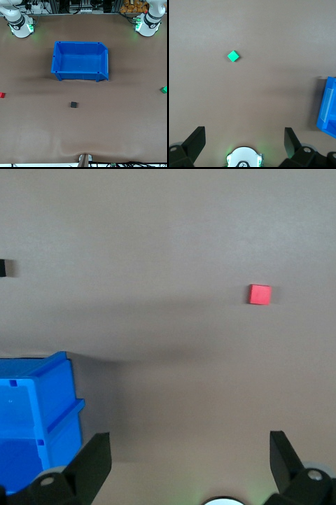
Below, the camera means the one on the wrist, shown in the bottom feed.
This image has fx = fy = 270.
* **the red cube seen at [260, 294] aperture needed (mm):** 43
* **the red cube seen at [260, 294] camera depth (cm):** 51.5
